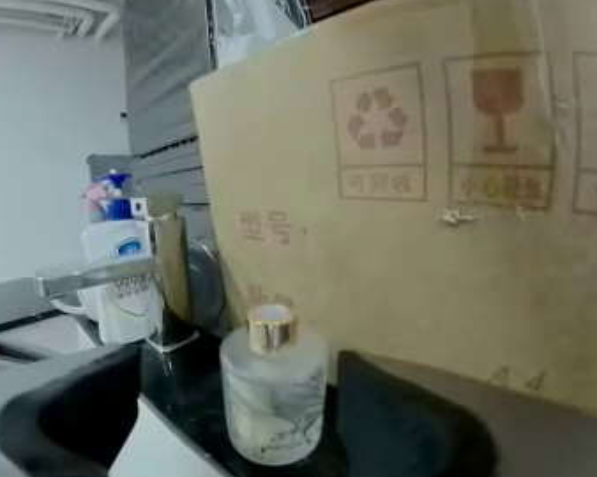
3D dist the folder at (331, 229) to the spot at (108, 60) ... Not in frame.
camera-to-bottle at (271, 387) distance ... 13.9 cm.
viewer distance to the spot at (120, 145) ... 189.4 cm.
